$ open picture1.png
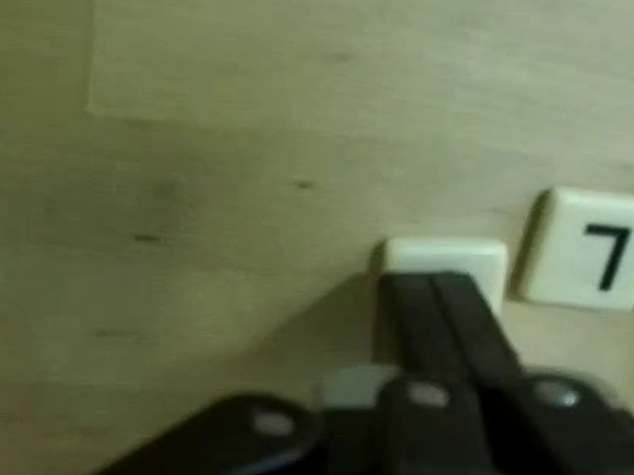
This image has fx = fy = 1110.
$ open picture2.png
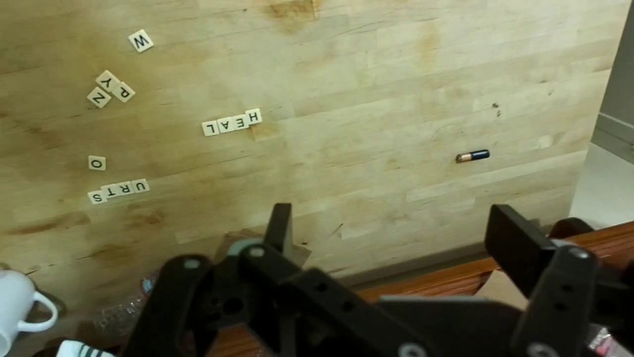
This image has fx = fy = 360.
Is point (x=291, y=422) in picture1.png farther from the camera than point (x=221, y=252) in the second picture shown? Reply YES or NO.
NO.
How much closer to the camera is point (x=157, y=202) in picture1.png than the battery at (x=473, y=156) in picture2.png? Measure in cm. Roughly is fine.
41 cm.
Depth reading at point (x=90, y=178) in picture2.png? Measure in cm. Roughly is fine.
47 cm.
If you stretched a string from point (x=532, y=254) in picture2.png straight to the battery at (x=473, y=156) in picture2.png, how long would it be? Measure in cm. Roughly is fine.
48 cm.
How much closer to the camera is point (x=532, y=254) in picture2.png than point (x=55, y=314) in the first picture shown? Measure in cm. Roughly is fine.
4 cm.
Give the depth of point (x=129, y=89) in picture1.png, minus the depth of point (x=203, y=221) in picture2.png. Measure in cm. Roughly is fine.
-39 cm.
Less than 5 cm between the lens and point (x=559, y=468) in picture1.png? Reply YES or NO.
NO.
